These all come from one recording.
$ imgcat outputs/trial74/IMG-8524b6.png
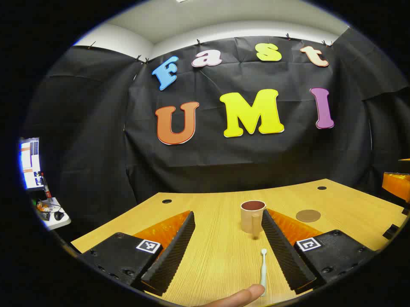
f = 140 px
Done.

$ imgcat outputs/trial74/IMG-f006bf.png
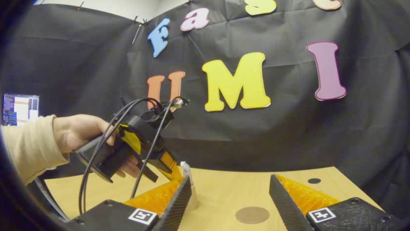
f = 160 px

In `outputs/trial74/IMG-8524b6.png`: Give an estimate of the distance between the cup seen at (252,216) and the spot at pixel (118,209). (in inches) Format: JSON {"estimate_in": 32.8}
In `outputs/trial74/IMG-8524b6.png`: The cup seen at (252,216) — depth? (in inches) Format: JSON {"estimate_in": 11.2}
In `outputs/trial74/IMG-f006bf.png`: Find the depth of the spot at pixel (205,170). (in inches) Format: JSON {"estimate_in": 31.1}
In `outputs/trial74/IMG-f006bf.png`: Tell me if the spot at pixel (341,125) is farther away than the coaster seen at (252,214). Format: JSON {"estimate": true}
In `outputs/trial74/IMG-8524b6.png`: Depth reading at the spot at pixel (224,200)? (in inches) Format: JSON {"estimate_in": 23.0}
